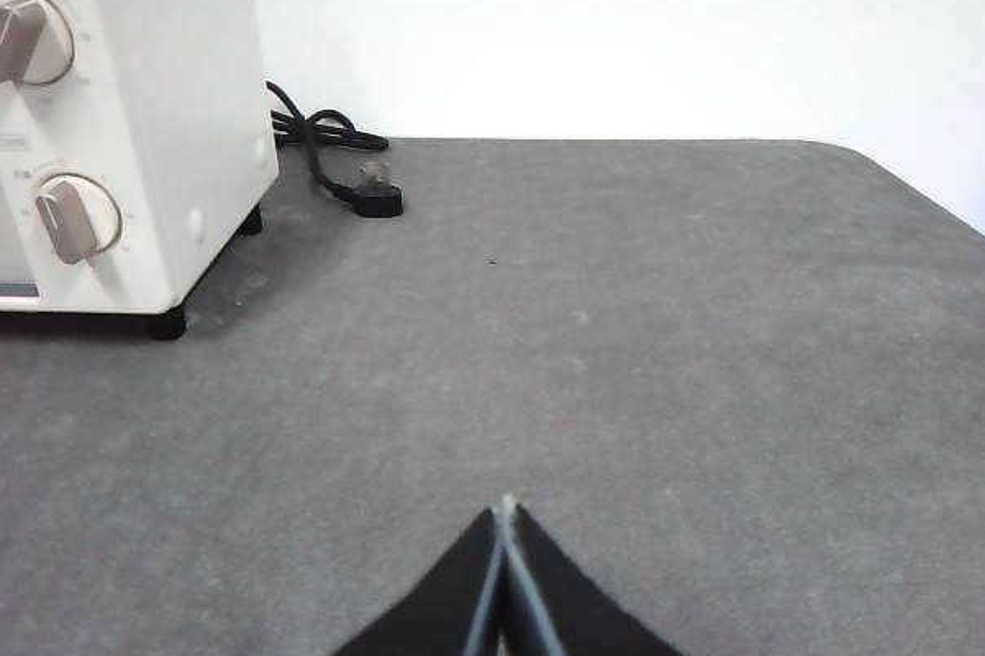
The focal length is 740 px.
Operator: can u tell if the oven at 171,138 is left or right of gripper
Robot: The oven at 171,138? left.
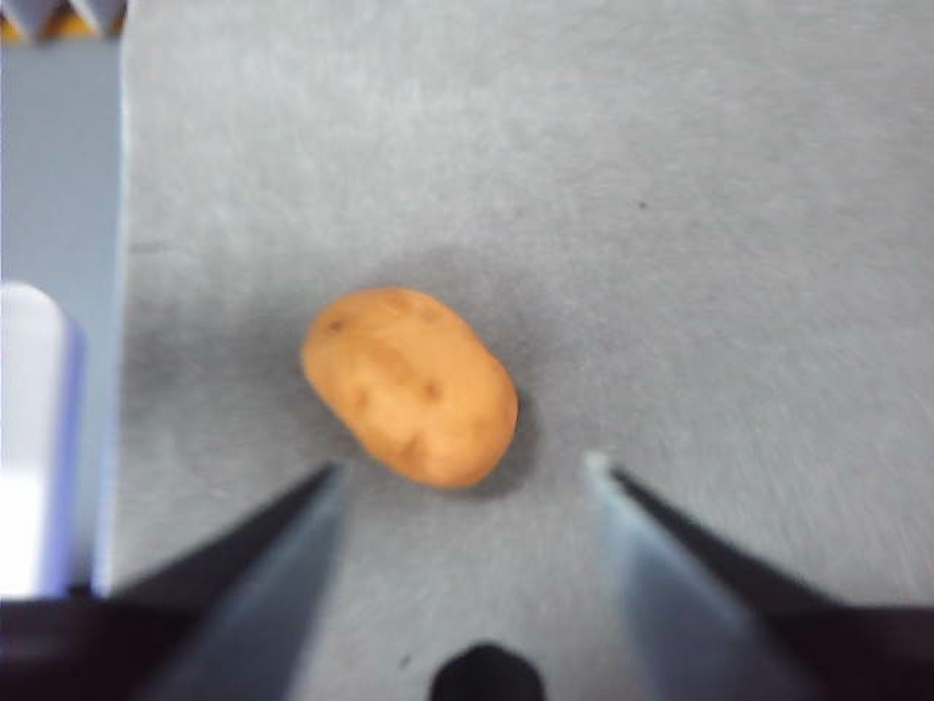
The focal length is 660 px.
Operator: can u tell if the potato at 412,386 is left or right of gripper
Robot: The potato at 412,386? left.
